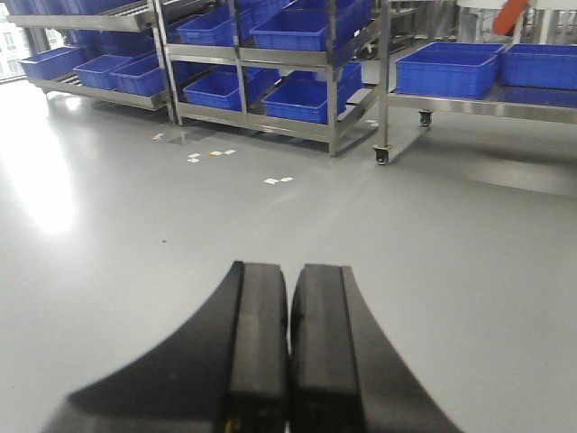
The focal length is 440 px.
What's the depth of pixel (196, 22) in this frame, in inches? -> 111.9 in
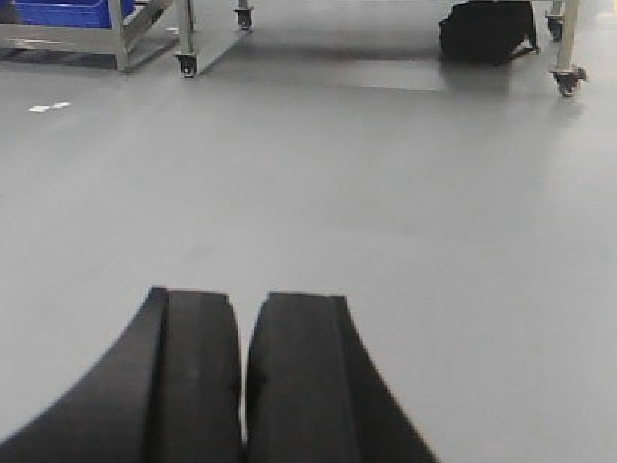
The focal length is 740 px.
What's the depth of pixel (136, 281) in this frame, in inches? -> 65.7 in
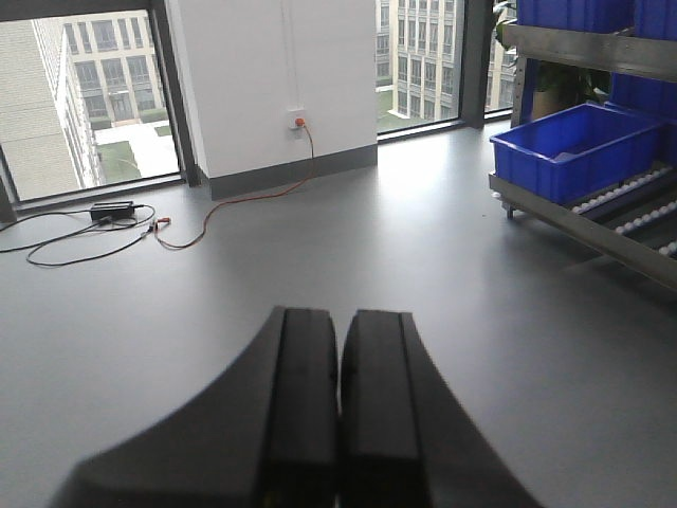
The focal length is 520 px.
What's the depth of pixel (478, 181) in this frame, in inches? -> 100.2 in
